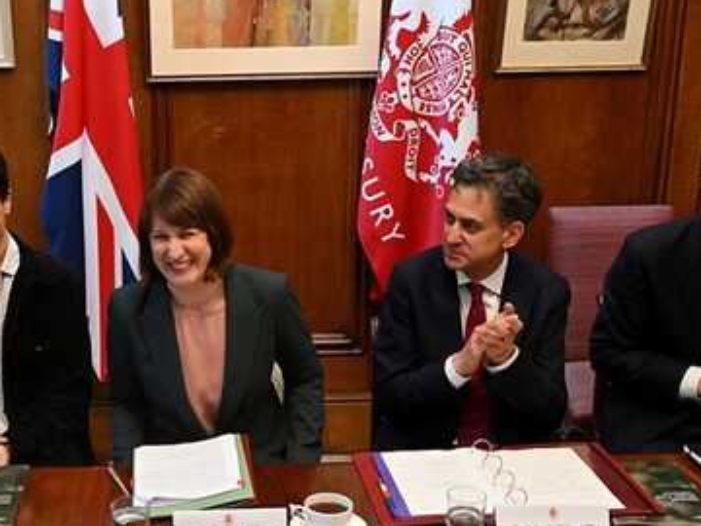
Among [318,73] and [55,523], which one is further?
[318,73]

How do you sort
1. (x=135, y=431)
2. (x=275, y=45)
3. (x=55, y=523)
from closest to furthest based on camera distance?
1. (x=55, y=523)
2. (x=135, y=431)
3. (x=275, y=45)

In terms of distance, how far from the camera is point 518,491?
5.31ft

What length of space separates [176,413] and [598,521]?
890mm

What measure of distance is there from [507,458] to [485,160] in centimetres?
72

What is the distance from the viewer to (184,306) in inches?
80.3

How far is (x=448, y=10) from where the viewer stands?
291cm

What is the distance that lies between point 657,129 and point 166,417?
7.00ft

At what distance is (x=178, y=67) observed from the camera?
2.99 metres

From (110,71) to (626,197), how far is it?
185cm

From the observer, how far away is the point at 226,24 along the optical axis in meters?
2.98

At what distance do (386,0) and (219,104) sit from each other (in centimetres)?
65

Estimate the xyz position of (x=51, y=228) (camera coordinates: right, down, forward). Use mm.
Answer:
(-958, -109, 2907)

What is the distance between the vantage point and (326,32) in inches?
119

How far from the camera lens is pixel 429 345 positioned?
2169mm

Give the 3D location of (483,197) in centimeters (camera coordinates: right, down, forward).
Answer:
(29, -14, 207)

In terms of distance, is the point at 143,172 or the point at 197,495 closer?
the point at 197,495

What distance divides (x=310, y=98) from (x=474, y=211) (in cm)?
120

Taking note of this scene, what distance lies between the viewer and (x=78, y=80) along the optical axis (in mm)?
2818

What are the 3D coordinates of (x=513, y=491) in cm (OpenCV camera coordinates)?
(27, 39, 162)

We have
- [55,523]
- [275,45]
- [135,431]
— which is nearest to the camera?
[55,523]

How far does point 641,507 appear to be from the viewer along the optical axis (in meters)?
1.61

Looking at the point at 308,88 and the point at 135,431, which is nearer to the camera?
the point at 135,431
